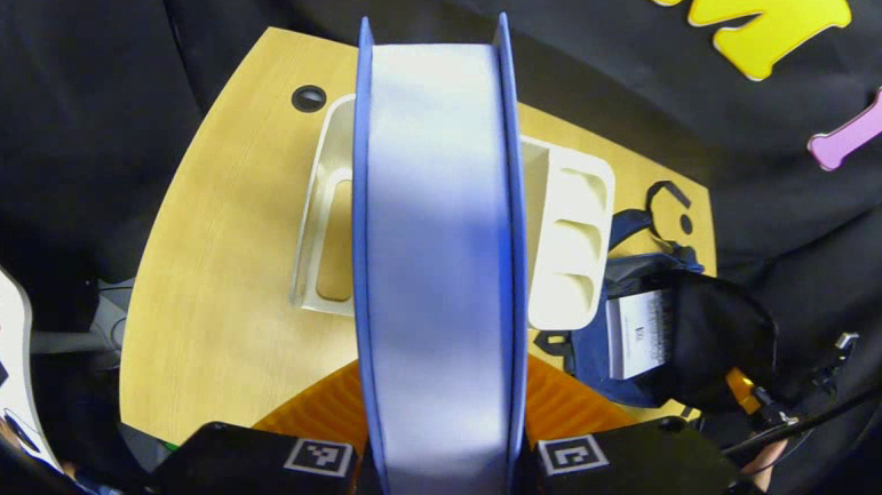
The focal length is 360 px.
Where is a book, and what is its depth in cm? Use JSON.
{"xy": [438, 285], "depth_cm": 9.0}
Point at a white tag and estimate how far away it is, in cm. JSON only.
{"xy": [640, 334], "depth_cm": 49.2}
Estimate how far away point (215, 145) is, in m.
0.450
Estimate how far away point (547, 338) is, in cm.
49.0
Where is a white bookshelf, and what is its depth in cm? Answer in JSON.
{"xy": [569, 232], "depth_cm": 39.5}
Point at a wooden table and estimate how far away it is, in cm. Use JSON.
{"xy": [225, 285], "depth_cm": 39.3}
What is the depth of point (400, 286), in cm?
8.9
